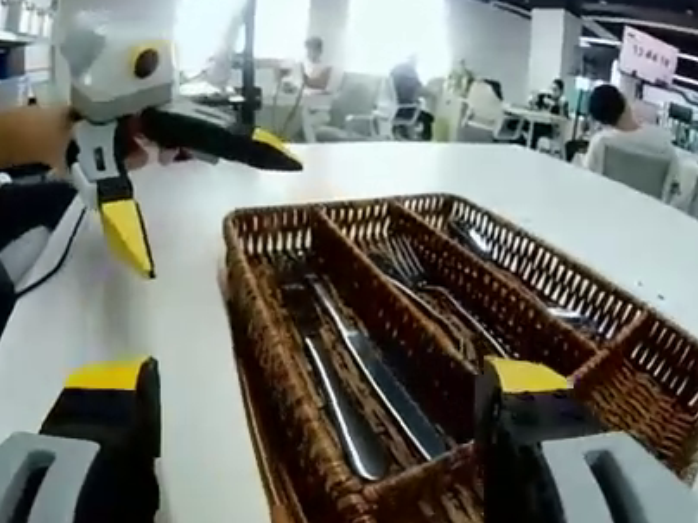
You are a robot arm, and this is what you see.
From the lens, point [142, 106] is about 0.220 m away.
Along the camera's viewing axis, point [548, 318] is 0.212 m out.
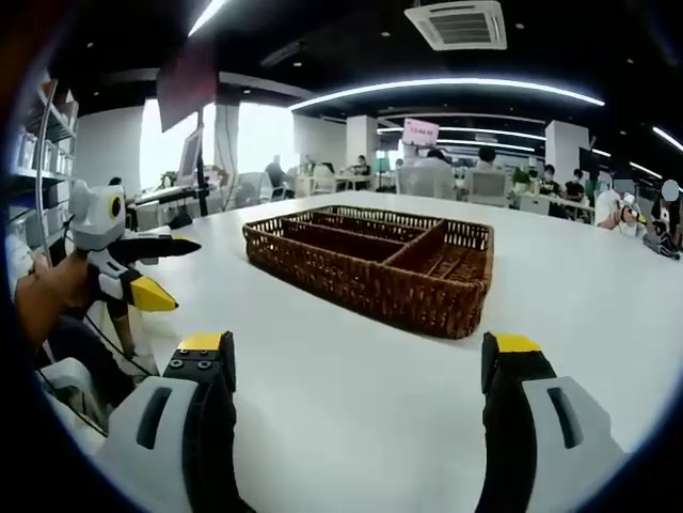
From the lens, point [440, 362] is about 0.146 m away.
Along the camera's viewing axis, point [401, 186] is 2.164 m out.
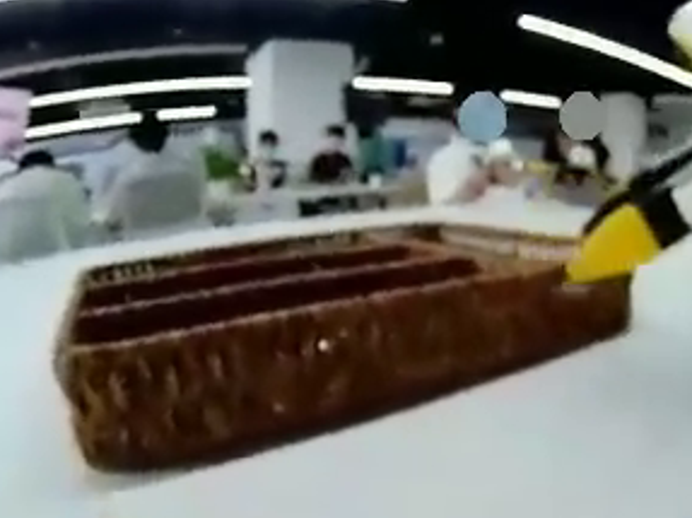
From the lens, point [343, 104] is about 4.097 m away.
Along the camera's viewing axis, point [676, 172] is 0.217 m out.
